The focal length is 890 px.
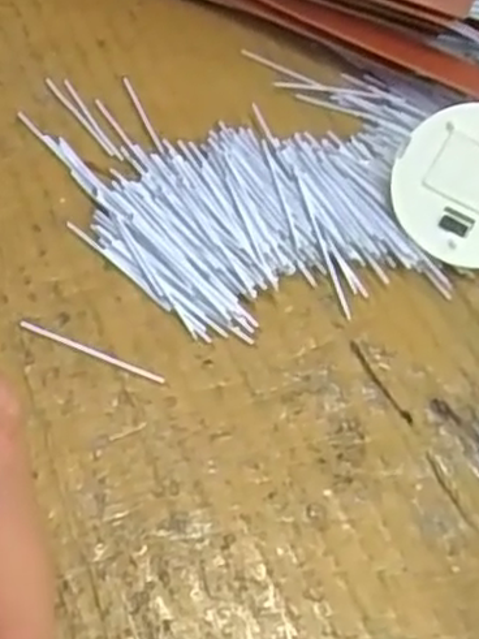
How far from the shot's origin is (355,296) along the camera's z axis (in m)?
0.21

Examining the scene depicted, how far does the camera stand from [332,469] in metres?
0.19

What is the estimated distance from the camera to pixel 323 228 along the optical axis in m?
0.22

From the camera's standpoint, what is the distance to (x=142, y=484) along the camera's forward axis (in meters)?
0.18

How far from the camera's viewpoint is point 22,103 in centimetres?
24.0

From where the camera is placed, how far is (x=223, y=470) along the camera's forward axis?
18.7 centimetres

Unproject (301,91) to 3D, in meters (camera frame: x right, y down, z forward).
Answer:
(0.017, -0.064, 0.248)

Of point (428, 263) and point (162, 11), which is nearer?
point (428, 263)

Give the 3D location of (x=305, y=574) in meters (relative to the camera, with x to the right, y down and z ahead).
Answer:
(0.012, 0.049, 0.176)

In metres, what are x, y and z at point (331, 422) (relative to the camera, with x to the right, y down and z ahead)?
(0.019, 0.022, 0.195)

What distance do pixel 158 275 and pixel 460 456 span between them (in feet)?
0.26

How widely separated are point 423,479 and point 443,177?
7.2 cm

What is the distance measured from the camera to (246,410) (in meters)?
0.20

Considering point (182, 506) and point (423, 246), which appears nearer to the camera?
point (182, 506)

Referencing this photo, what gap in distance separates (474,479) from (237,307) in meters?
0.06

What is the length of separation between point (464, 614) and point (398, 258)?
80 mm

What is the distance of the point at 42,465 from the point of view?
0.604ft

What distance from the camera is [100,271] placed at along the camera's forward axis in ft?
0.70

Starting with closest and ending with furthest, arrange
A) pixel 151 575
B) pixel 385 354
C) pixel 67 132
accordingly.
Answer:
pixel 151 575, pixel 385 354, pixel 67 132

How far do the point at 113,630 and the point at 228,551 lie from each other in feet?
0.09

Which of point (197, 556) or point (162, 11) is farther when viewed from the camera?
point (162, 11)

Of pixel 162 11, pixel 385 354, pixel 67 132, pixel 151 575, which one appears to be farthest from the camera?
pixel 162 11

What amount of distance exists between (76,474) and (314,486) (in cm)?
4.9
